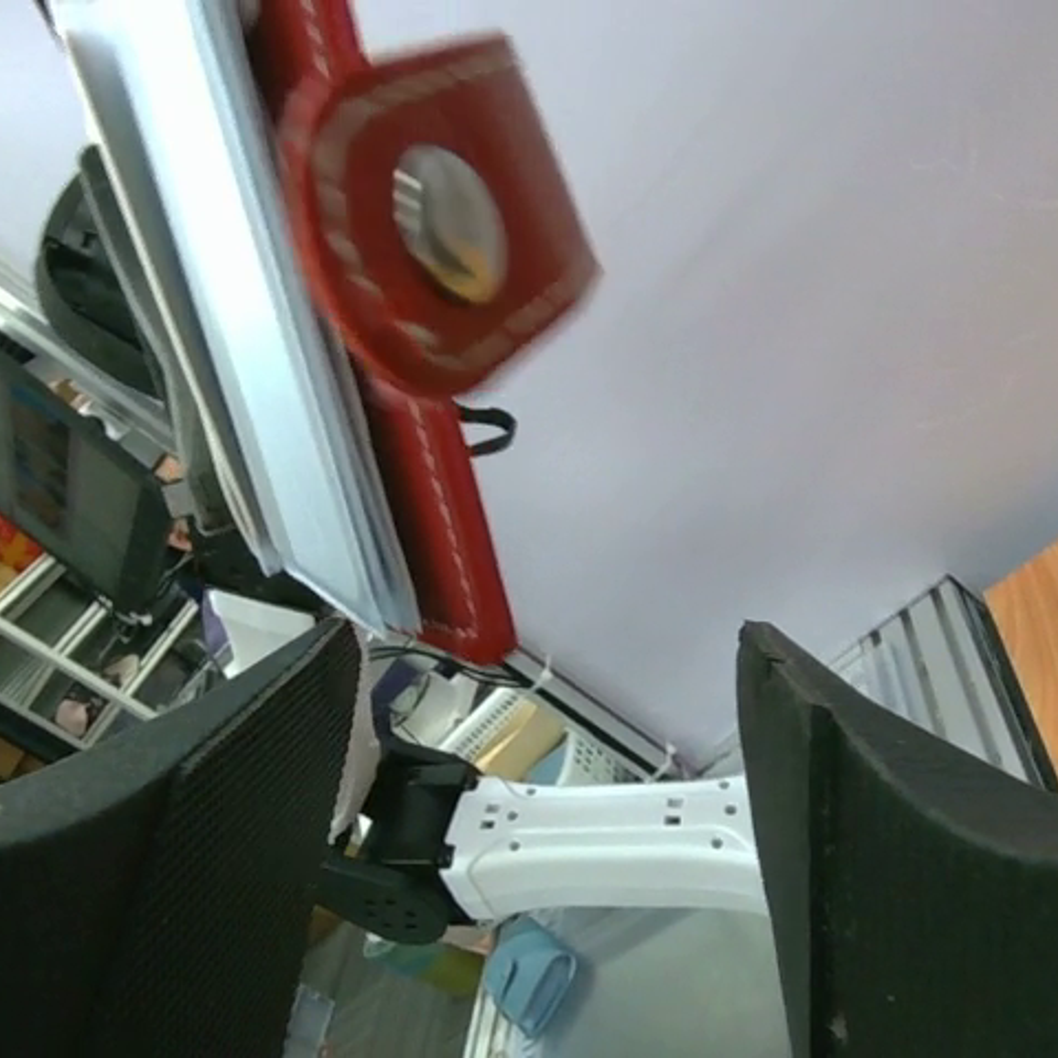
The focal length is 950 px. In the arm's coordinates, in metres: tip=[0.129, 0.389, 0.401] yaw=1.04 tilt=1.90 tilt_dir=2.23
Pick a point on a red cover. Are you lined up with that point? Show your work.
Red cover: pixel (439, 98)
Going straight down, the gripper lands at: (546, 647)
Error right in the image ≈ 0.052 m (as if seen from straight overhead; perspective puts the point's pixel left of the landing spot)
Error up in the image ≈ -0.027 m (as if seen from straight overhead; perspective puts the point's pixel above the landing spot)
Image right, in the arm's axes = (cos(yaw), sin(yaw)) = (cos(1.04), sin(1.04)) = (0.506, 0.862)
Image up, in the arm's axes = (-sin(yaw), cos(yaw)) = (-0.862, 0.506)
Move = error right · image right + error up · image up = 0.052 · (0.506, 0.862) + (-0.027) · (-0.862, 0.506) = (0.050, 0.031) m
New position = tip + move = (0.129, 0.389) + (0.050, 0.031) = (0.179, 0.420) m
Length of the move = √(0.050² + 0.031²) = 0.059 m
Lined up (within 0.02 m)? 0.059 ≥ 0.02, so no
